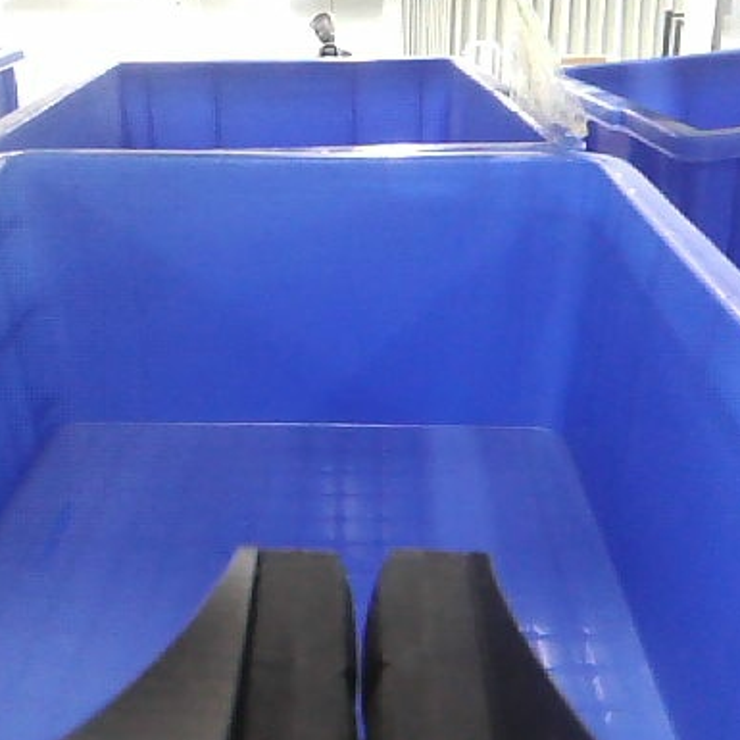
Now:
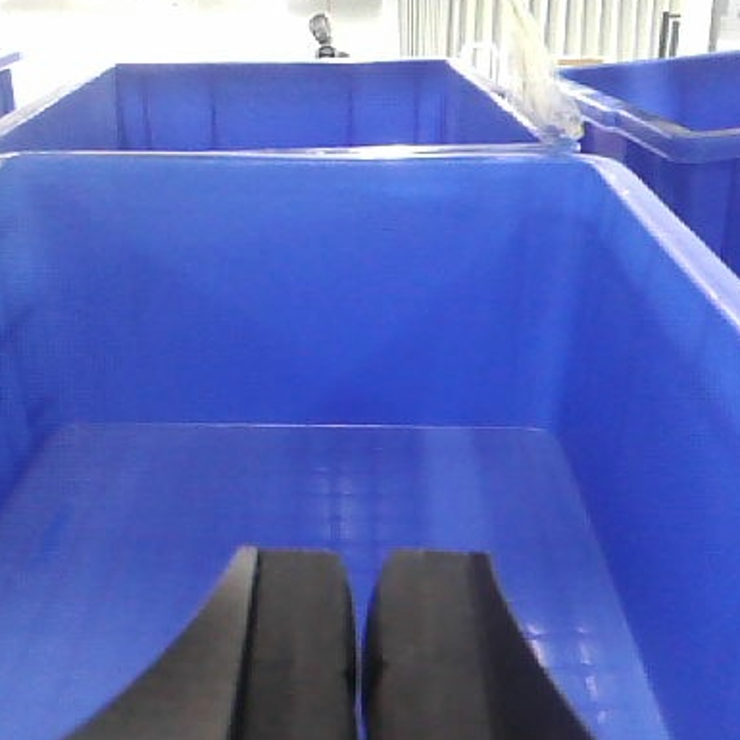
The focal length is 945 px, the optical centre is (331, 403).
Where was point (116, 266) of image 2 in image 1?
[119, 264]
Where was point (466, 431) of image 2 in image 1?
[470, 430]
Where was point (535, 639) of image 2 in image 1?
[540, 639]
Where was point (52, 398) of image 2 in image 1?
[56, 397]
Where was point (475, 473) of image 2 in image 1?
[480, 473]
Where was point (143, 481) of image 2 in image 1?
[146, 480]
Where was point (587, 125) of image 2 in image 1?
[592, 124]
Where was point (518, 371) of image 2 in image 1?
[522, 371]
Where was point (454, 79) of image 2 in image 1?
[458, 78]
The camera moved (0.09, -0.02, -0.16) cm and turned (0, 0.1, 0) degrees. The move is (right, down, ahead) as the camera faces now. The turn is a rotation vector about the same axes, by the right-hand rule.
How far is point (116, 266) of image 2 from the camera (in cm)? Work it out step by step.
Same point in image 1: (119, 264)
Lens distortion: small
Corrected for the turn = (119, 264) rotated by (0, -0.1, 0) degrees = (117, 264)
Parallax in y = 264 - 266 = -2 px, too small to triangulate
Estimated depth ≈ 51.8 cm
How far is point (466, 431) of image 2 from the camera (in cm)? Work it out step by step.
Same point in image 1: (470, 430)
Lens distortion: small
Corrected for the turn = (470, 430) rotated by (0, -0.1, 0) degrees = (468, 430)
Parallax in x = 468 - 466 = 2 px, too small to triangulate
Estimated depth ≈ 55.5 cm
